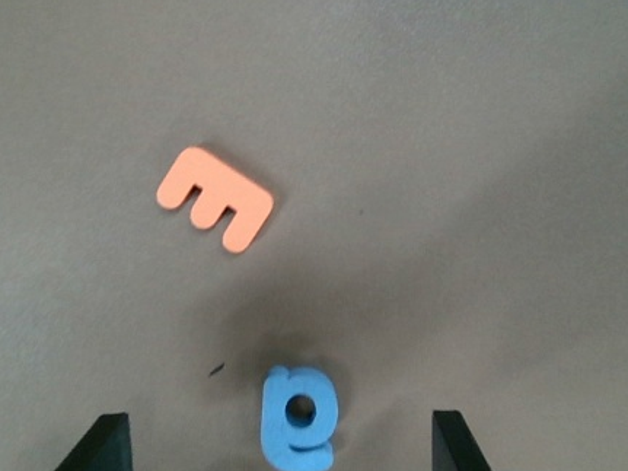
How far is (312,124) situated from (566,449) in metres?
0.136

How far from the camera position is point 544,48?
0.554 feet

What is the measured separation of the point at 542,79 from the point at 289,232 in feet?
0.298

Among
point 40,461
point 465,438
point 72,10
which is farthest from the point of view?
point 40,461

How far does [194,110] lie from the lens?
171mm

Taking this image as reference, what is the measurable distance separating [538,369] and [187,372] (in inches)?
4.49

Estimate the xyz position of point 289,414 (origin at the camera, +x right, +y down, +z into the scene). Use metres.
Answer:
(-0.008, 0.058, 0.183)

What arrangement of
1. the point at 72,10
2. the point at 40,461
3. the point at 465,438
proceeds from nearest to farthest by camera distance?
the point at 465,438, the point at 72,10, the point at 40,461

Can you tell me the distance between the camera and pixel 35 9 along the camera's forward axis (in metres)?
0.166

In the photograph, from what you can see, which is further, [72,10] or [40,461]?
[40,461]

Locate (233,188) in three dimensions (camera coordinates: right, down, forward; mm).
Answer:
(-24, -14, 167)

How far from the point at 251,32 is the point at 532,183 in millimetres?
98

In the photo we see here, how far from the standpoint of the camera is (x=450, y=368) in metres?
0.183

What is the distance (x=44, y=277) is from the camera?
0.584 ft

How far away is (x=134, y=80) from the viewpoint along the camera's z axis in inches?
6.67

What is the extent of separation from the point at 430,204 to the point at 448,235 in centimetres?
1.1

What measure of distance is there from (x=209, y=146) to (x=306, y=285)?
5.3cm

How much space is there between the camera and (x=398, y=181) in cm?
17.4

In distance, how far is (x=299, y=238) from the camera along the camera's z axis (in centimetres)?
17.7

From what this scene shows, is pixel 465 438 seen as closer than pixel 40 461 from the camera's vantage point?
Yes

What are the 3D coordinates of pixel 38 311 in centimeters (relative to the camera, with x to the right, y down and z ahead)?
(-8.8, 2.4, 18.0)

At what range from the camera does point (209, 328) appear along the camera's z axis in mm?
181
